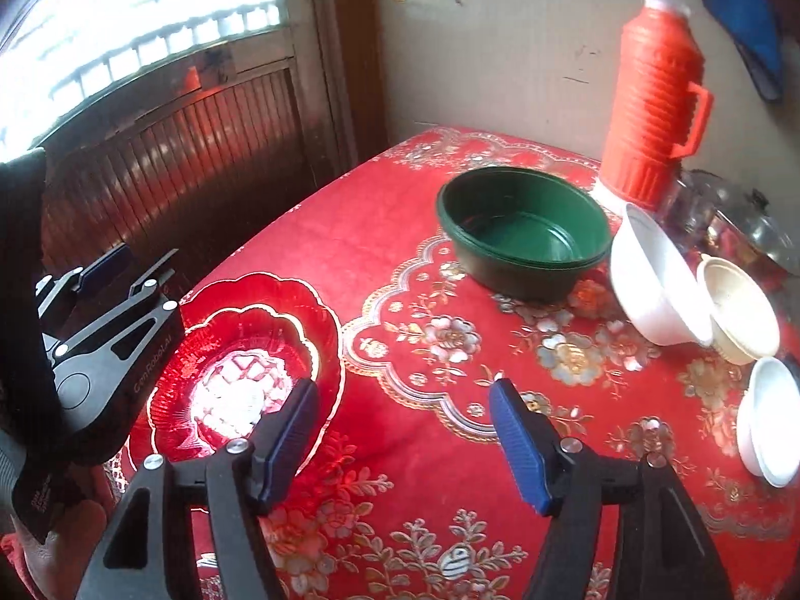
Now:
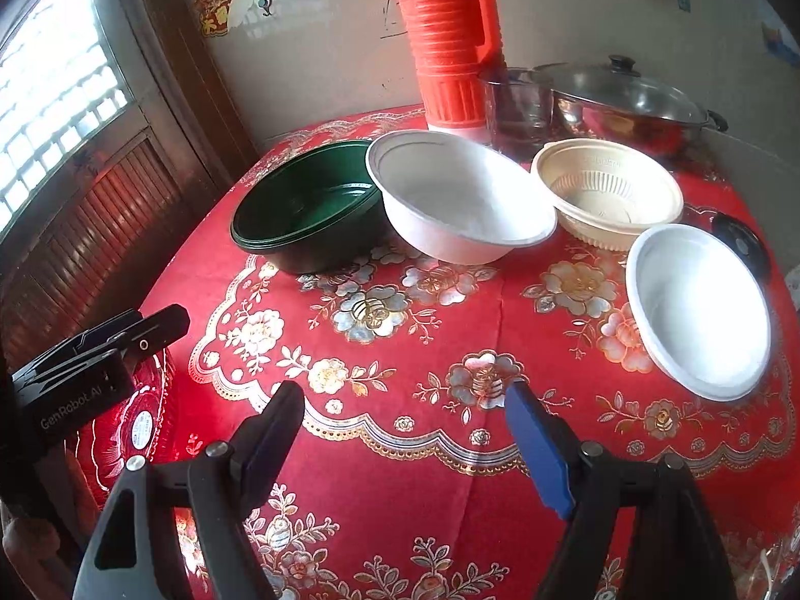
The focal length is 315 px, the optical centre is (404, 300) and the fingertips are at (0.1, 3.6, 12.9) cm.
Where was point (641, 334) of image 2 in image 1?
[739, 432]
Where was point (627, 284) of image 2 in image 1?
[742, 394]
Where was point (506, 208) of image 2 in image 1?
[680, 303]
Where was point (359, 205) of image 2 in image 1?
[595, 260]
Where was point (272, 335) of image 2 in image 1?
[466, 347]
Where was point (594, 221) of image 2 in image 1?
[733, 337]
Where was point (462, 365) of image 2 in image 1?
[638, 424]
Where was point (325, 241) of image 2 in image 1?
[546, 276]
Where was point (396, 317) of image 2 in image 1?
[593, 369]
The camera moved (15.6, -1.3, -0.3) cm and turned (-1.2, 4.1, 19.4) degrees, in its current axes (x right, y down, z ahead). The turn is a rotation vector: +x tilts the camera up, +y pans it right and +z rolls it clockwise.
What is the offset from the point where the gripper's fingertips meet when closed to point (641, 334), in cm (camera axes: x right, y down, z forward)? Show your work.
In image 1: (739, 432)
Lens distortion: too large to triangulate
Depth by eye ≈ 13.5 cm
Right of the camera ≈ 13.0 cm
Down from the camera ≈ 1.9 cm
From the fingertips = (right, down, depth) − fingertips = (13.0, 1.9, 13.5) − (0.1, 3.6, 12.9) = (12.9, -1.7, 0.6) cm
Between the fingers? no
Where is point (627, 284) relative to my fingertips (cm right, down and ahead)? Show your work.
In image 1: (742, 394)
Lens distortion: too large to triangulate
Depth by eye ≈ 15.3 cm
Right of the camera ≈ 13.3 cm
Down from the camera ≈ -1.0 cm
From the fingertips = (right, down, depth) − fingertips = (13.3, -1.0, 15.3) − (0.1, 3.6, 12.9) = (13.2, -4.6, 2.4) cm
Between the fingers? no
